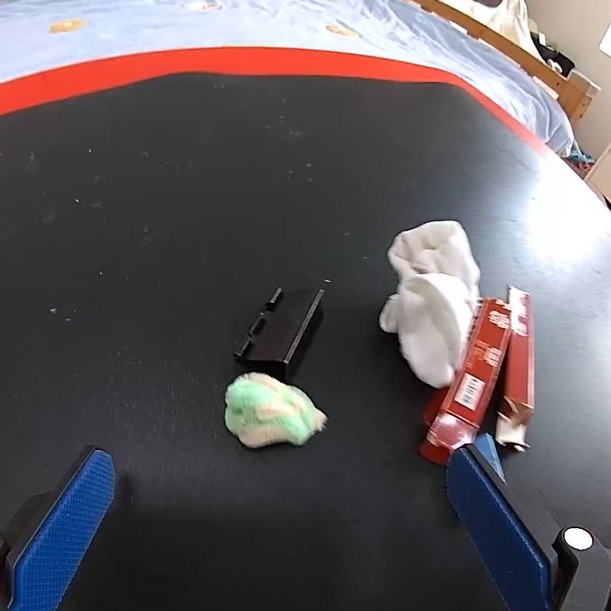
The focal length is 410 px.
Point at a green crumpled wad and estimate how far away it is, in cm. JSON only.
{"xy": [272, 408], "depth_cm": 14.1}
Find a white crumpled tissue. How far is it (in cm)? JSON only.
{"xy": [434, 303], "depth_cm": 15.8}
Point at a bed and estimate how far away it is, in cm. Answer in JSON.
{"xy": [140, 23], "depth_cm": 52.3}
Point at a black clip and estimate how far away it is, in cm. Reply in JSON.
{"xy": [281, 326], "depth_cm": 16.7}
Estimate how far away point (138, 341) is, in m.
0.164
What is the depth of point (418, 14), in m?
0.846
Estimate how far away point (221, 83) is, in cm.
29.3
